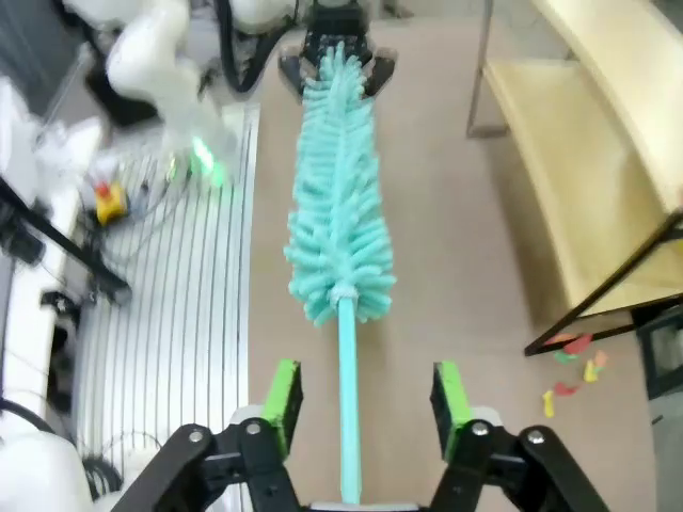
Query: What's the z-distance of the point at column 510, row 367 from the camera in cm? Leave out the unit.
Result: 48.3
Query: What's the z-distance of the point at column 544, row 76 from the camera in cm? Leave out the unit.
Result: 48.2
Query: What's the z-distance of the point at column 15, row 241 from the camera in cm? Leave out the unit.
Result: 65.1
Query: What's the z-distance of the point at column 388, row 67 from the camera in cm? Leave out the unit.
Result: 38.0
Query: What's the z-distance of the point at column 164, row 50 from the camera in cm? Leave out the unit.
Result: 57.0
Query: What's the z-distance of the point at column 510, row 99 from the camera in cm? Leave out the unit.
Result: 46.7
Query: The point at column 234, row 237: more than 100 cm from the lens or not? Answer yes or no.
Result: No
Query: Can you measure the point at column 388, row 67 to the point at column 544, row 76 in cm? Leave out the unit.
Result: 28.8
